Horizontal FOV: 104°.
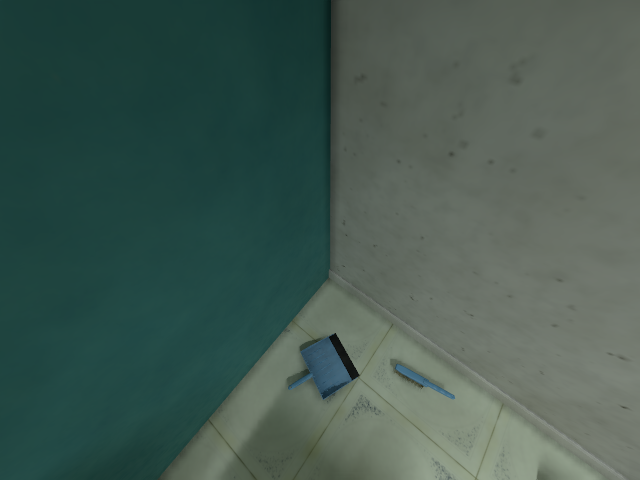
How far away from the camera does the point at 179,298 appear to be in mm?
604

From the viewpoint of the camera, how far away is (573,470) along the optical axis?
107.3cm

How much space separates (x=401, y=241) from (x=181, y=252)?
67.4 centimetres

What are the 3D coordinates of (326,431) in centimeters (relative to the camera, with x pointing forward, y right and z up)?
(117.2, 3.0, -89.2)

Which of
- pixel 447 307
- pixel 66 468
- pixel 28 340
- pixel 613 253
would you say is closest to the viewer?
pixel 28 340

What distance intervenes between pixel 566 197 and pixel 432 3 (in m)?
0.41

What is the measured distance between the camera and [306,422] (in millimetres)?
1192

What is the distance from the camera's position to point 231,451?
1144 mm

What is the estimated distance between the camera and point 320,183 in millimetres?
857

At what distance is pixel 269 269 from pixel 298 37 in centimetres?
65.7

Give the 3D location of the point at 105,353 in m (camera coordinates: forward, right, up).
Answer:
(0.515, -0.439, -0.233)

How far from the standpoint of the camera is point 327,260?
1381mm

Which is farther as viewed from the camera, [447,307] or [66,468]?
[447,307]

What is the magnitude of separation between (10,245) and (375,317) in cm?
140.3

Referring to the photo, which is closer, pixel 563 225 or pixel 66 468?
pixel 563 225

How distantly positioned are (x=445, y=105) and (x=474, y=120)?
0.06 m

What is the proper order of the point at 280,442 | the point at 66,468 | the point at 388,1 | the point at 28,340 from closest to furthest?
the point at 28,340 → the point at 388,1 → the point at 66,468 → the point at 280,442

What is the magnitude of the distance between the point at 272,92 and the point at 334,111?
0.23m

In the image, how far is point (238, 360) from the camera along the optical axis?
3.669ft

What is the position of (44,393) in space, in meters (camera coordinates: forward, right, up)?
(0.454, -0.497, -0.277)

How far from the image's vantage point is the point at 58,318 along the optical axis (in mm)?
404

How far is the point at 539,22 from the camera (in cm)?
34.6

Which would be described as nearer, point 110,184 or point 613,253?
point 110,184
